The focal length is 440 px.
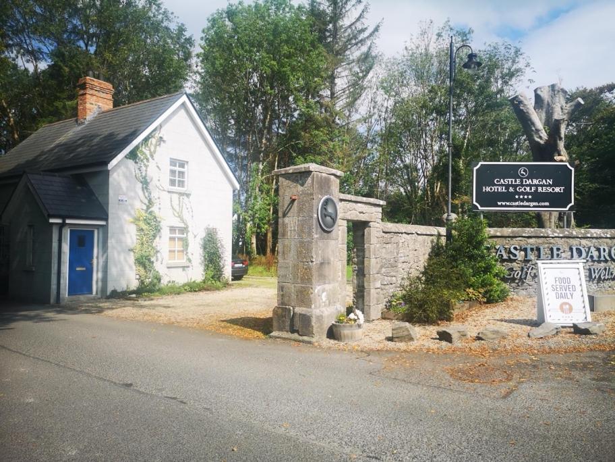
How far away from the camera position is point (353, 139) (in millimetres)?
30766

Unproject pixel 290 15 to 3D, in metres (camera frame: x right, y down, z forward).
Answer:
(-1.07, -13.93, 28.80)

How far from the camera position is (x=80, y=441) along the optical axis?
13.3ft

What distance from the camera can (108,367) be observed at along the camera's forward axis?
6.53 m

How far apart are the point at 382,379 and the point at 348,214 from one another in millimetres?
4296

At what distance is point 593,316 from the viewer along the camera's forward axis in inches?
386

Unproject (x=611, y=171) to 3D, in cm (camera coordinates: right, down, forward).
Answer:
(1992, -386, 2906)

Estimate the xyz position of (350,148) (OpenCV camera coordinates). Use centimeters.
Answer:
(301, -567, 3073)

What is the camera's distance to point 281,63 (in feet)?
91.2

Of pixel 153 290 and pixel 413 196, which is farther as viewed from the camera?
pixel 413 196

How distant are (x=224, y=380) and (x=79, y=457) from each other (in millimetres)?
2306

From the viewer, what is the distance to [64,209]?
1390 cm

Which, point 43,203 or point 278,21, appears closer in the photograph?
point 43,203

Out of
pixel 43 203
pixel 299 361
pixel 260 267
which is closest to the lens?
pixel 299 361

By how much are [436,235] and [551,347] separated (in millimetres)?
5858

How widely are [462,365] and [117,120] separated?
16.5 m

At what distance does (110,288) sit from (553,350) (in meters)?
13.3

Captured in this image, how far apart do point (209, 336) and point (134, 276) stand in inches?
316

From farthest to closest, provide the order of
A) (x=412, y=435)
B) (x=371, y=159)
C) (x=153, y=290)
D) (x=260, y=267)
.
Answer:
(x=371, y=159), (x=260, y=267), (x=153, y=290), (x=412, y=435)

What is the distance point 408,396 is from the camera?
5246 mm

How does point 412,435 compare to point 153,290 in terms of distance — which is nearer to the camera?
point 412,435

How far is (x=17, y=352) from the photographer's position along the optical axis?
738cm

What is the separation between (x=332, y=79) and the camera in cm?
3178
